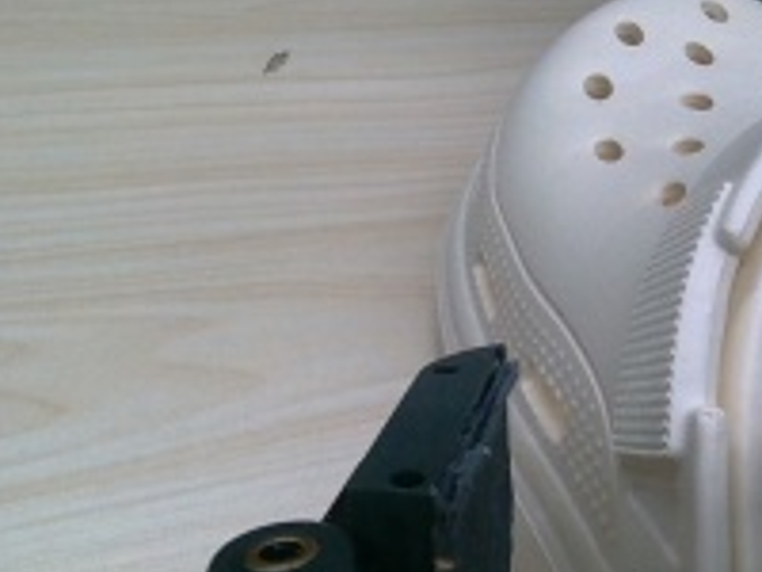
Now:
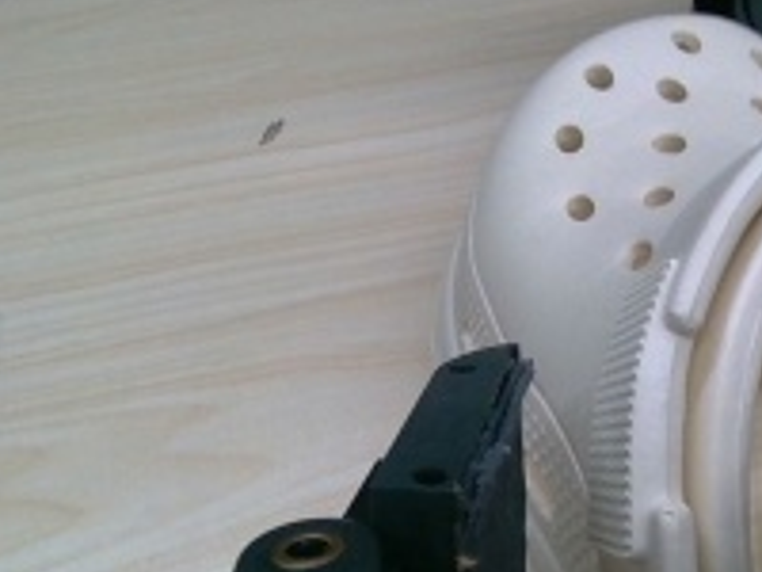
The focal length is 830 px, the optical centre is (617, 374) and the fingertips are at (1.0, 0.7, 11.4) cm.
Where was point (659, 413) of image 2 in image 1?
[703, 323]
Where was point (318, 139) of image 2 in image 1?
[323, 74]
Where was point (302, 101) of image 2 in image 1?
[309, 35]
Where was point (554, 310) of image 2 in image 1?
[582, 241]
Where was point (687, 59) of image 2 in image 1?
[715, 27]
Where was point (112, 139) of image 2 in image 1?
[109, 49]
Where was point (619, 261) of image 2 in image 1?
[650, 199]
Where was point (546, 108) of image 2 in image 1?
[575, 57]
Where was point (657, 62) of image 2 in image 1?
[685, 27]
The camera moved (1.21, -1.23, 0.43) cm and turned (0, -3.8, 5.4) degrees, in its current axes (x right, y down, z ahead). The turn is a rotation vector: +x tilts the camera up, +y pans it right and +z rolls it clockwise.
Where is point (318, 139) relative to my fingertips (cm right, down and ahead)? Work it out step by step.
In image 1: (323, 74)
Lens distortion: small
Without the rotation = (323, 74) rotated by (0, 3.8, -5.4) degrees = (357, 106)
Shift in x = 357 - 318 = 39 px
Pixels from centre = 357 - 617 = -260 px
Depth = (focal length × move right - pixels from centre × move ahead) / shift = (830 × 1.21 - (-260) × 0.43) / 39 = (1004.3 - (-111.8)) / 39 = 1116.1 / 39 = 28.6 cm
Right of the camera = (x - centre x) × depth / focal length = (318 - 617) × 28.6 / 830 = -10.3 cm
Down from the camera = (y - centre y) × depth / focal length = (139 - 374) × 28.6 / 830 = -8.1 cm
Offset = (right, down, depth) - fingertips = (-10.3, -8.1, 28.6) - (1.0, 0.7, 11.4) = (-11.3, -8.8, 17.2) cm
If I closed now, would that point be between the fingertips? no
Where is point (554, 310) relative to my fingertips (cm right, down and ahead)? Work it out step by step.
In image 1: (582, 241)
Lens distortion: small
Without the rotation = (582, 241) rotated by (0, 3.8, -5.4) degrees = (625, 242)
Shift in x = 625 - 554 = 71 px
Pixels from centre = 625 - 617 = 8 px
Depth = (focal length × move right - pixels from centre × move ahead) / shift = (830 × 1.21 - 8 × 0.43) / 71 = (1004.3 - 3.44) / 71 = 1000.86 / 71 = 14.1 cm
Right of the camera = (x - centre x) × depth / focal length = (554 - 617) × 14.1 / 830 = -1.1 cm
Down from the camera = (y - centre y) × depth / focal length = (310 - 374) × 14.1 / 830 = -1.1 cm
Offset = (right, down, depth) - fingertips = (-1.1, -1.1, 14.1) - (1.0, 0.7, 11.4) = (-2.1, -1.8, 2.7) cm
If I closed now, would that point be between the fingertips? no
